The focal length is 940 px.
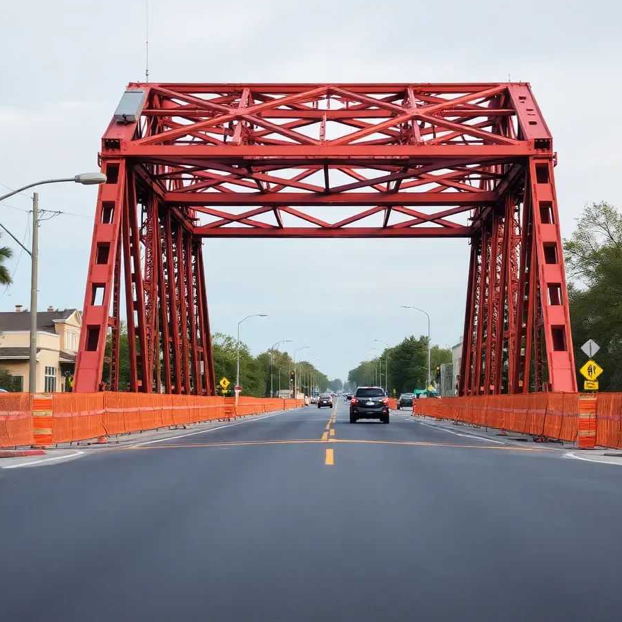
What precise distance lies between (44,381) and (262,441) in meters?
46.4

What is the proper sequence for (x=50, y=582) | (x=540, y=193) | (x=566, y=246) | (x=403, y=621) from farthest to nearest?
1. (x=566, y=246)
2. (x=540, y=193)
3. (x=50, y=582)
4. (x=403, y=621)

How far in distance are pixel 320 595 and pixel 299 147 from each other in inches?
1018

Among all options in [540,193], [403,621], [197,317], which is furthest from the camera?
[197,317]

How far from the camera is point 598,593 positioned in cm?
615

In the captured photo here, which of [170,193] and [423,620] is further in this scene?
[170,193]

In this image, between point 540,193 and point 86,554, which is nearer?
point 86,554

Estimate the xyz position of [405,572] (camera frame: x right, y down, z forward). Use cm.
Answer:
(68, 190, 679)

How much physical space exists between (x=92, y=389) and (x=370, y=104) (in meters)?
13.8

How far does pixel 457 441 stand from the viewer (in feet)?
86.1

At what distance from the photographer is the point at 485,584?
6.42 m

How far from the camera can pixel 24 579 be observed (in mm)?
6548

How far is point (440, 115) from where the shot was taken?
118 ft

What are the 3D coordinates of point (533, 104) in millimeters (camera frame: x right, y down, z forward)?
(7891, -7345, 33394)

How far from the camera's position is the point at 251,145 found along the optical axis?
31.2 meters

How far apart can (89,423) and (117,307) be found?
8.45 meters

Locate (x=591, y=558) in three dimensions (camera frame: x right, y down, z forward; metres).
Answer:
(2.22, 1.95, 7.37)

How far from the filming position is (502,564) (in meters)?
7.10

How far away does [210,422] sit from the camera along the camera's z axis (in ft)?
159

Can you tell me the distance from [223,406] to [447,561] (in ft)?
154

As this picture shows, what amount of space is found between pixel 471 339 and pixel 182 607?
43.1 meters

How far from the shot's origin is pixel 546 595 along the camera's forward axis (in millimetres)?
6099
